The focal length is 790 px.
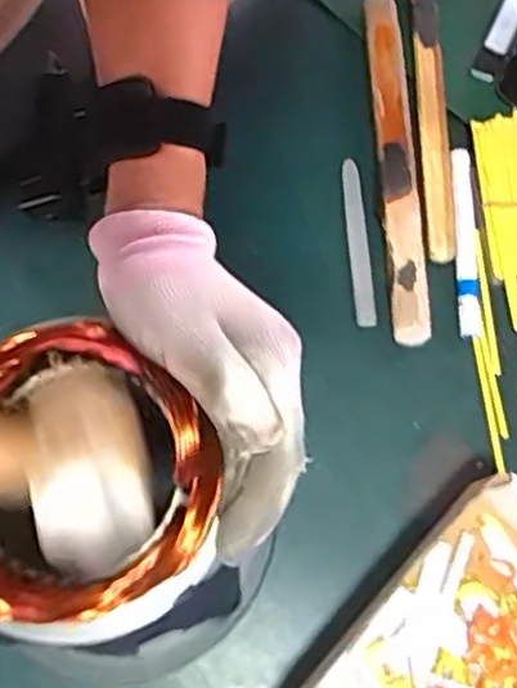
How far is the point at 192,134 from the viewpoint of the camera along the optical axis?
1.193 ft

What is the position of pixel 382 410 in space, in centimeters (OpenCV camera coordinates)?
(8.8, 4.6, 56.2)

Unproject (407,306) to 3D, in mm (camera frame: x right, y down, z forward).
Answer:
(106, -28, 559)

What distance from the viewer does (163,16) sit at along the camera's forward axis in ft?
1.144

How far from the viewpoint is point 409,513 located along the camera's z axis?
54.4 cm

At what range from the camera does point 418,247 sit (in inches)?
22.48

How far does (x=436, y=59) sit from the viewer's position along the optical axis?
60.4 centimetres

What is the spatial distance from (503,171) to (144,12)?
0.325m

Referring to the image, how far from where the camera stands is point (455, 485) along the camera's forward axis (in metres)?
0.548

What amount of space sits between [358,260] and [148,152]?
0.834 ft

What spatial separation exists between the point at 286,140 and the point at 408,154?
3.97 inches

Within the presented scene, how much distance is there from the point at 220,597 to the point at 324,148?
13.23 inches

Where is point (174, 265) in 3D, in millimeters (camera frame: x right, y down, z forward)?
(-36, -34, 340)

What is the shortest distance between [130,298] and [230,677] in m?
0.292

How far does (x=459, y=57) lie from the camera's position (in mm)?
628

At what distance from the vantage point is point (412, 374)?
563 mm

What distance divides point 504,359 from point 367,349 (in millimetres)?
99

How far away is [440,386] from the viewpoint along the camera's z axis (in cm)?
56.0
